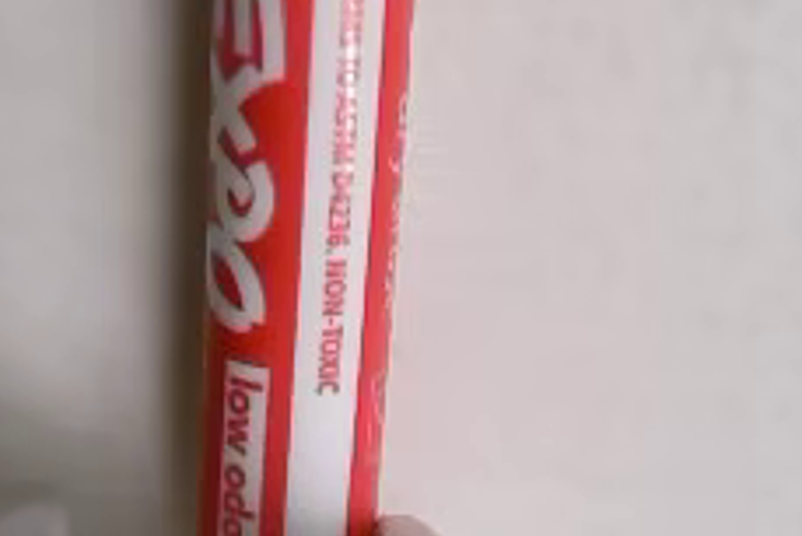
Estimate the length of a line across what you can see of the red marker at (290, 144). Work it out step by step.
Physical span ≈ 1.7 cm
Endpoints: (212, 142), (405, 148)
Span in the image = √((405 - 212)² + (148 - 142)²) = 193 px
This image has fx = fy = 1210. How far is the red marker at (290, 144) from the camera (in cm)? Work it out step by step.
Distance = focal length · physical span / span in the image = 1210 · 1.7 / 193 = 10.7 cm
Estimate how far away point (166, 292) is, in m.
0.122
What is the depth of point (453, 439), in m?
0.127
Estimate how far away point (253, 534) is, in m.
0.121
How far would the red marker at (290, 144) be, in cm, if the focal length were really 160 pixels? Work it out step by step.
Distance = focal length · physical span / span in the image = 160 · 1.7 / 193 = 1.4 cm
